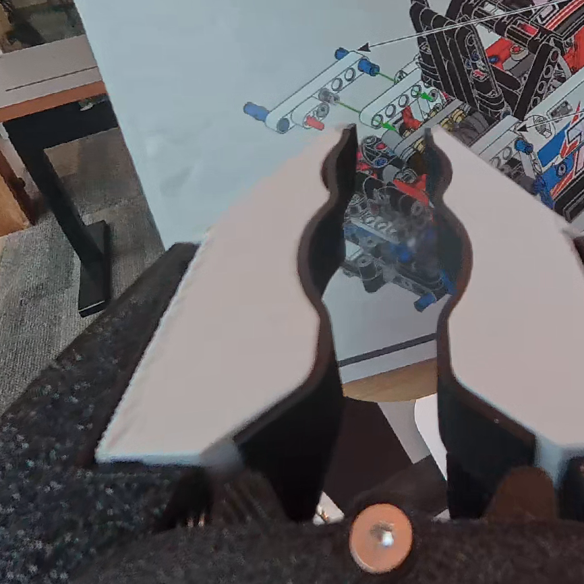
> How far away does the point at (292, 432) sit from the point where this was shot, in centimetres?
7.4 cm
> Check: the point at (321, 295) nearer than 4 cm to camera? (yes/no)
no
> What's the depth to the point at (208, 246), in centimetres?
9.9 cm
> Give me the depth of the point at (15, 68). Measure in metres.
1.691 m
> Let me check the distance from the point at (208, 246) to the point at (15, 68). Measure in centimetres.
188.9 cm
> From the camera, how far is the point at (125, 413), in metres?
0.077 m
